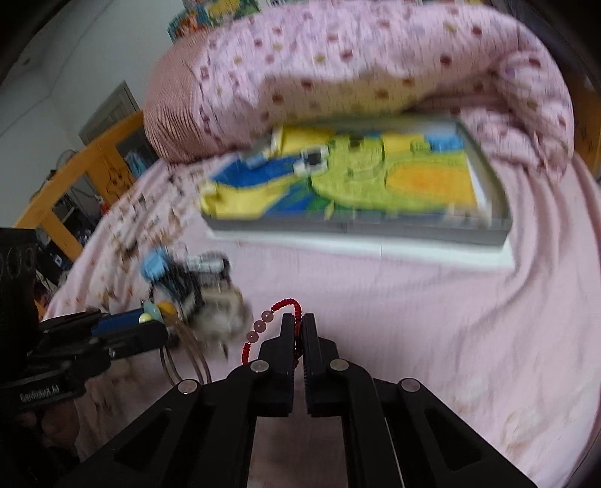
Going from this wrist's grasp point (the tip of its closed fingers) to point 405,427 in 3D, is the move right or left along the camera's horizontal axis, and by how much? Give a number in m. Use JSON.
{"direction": "right", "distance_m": 0.033}

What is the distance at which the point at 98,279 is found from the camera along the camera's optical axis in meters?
0.32

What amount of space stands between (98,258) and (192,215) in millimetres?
260

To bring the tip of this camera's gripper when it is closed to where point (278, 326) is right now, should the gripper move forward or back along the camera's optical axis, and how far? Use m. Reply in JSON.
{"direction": "forward", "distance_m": 0.038}

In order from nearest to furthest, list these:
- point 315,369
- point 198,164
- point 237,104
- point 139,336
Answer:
point 315,369 → point 139,336 → point 237,104 → point 198,164

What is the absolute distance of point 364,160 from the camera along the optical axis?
298 millimetres

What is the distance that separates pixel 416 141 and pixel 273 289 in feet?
1.02

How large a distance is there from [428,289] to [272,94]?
0.34 metres

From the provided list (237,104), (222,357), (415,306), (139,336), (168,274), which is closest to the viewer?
(139,336)

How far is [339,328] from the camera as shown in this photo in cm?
16.9

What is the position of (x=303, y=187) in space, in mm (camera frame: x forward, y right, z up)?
(298, 9, 100)

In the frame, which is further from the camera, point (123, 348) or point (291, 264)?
point (291, 264)

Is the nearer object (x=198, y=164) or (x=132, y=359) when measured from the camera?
(x=132, y=359)

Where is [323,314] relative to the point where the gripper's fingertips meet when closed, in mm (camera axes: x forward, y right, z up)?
(51, 21, -6)

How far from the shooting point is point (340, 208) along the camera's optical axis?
0.825 ft

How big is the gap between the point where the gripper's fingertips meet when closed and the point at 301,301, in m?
0.07

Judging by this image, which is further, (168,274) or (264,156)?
(264,156)

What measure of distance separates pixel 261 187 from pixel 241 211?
2.10 inches

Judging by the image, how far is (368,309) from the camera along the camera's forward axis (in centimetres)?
17.1

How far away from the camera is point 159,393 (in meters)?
0.16

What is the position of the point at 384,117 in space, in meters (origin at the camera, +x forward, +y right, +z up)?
(0.309, 0.146, 0.240)

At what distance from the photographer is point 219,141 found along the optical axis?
15.94 inches

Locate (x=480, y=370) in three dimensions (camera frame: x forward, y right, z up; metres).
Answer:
(0.107, 0.126, -0.074)

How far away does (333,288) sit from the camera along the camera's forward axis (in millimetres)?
193

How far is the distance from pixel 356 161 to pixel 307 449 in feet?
1.10

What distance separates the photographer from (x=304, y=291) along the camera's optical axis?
200mm

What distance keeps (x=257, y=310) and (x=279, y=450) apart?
0.12m
